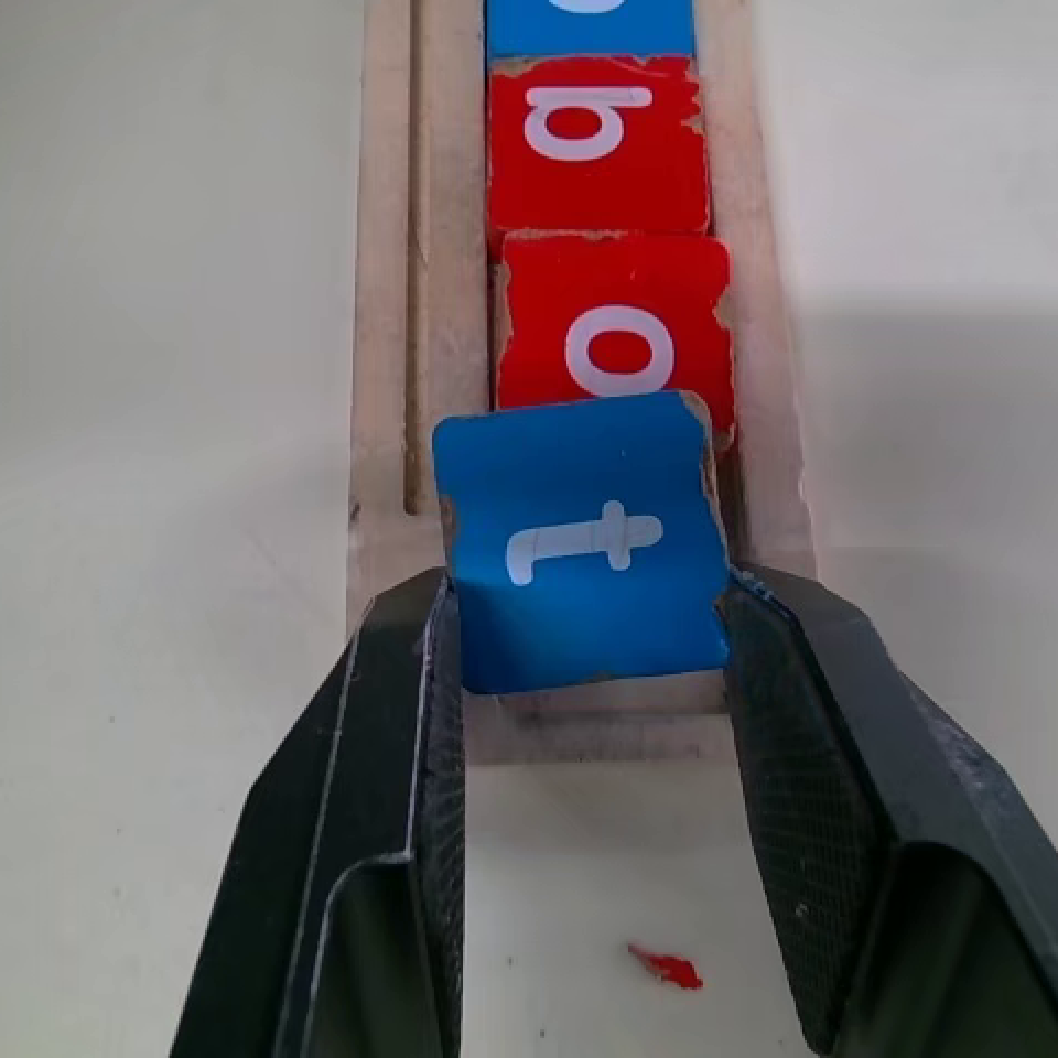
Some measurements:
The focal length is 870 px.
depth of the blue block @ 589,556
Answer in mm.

95 mm

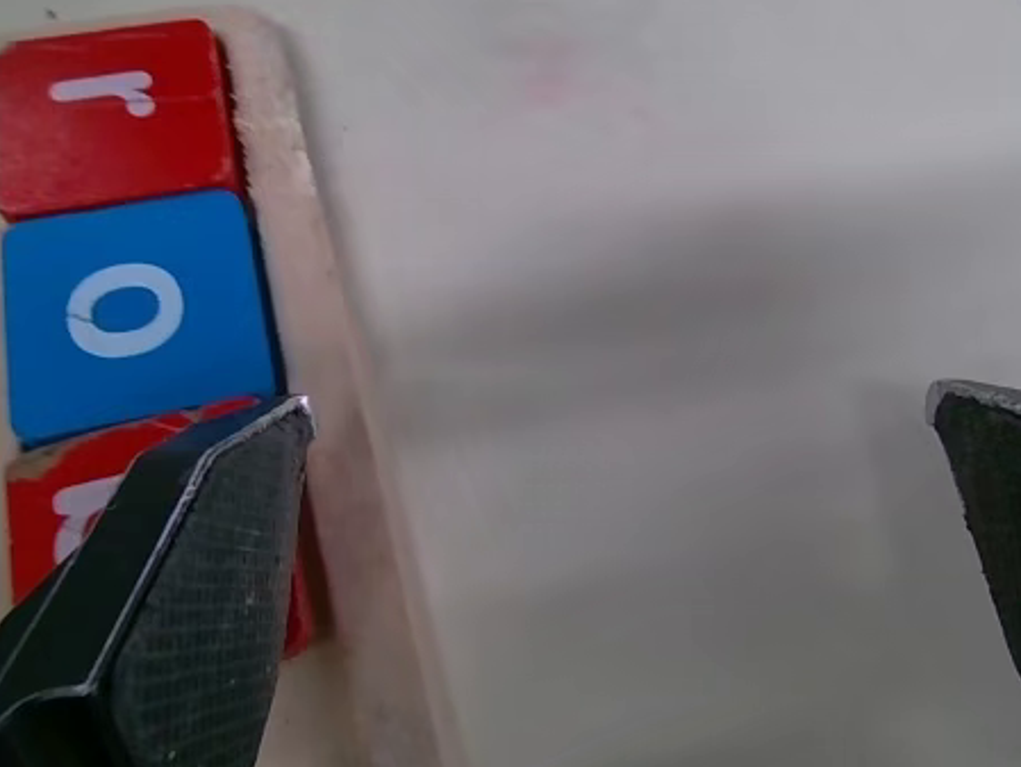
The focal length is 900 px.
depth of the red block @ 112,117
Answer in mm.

121 mm

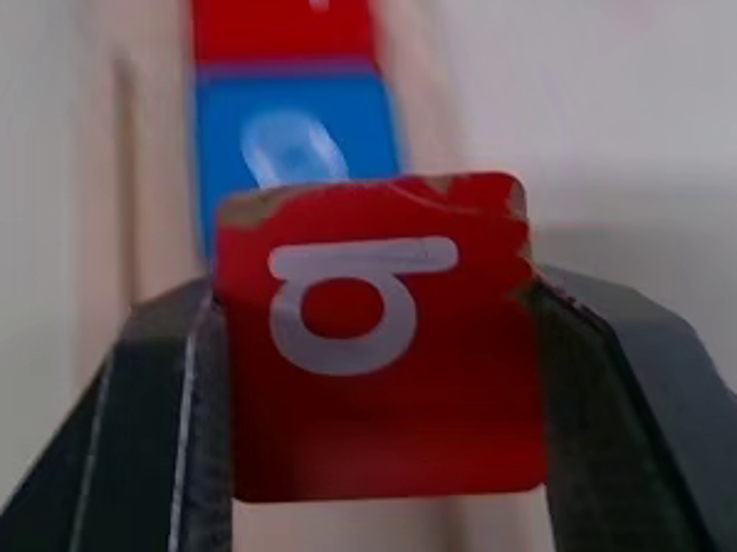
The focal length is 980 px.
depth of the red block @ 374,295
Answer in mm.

94 mm

